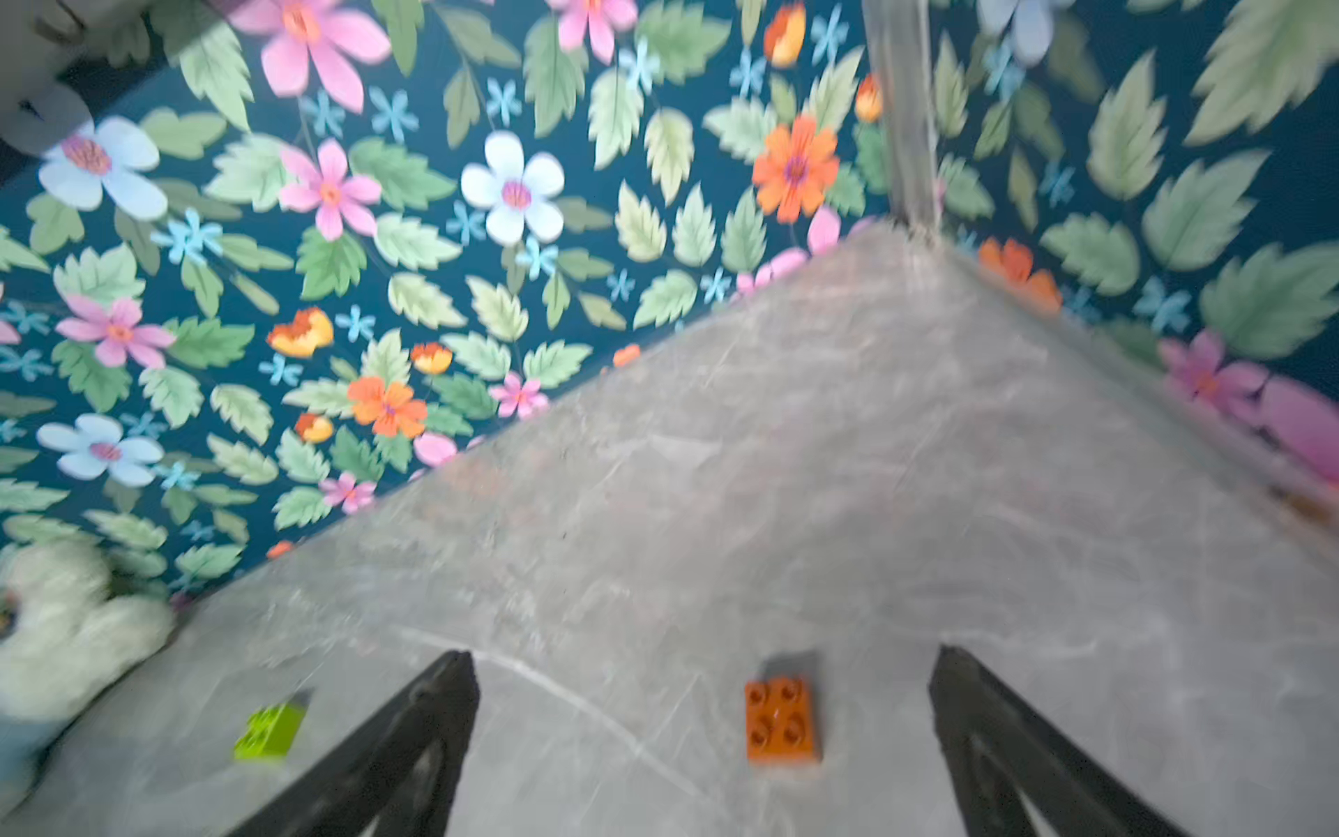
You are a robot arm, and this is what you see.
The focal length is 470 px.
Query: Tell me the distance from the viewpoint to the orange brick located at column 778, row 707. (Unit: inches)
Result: 9.3in.
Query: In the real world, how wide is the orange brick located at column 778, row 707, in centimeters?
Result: 3.3cm.
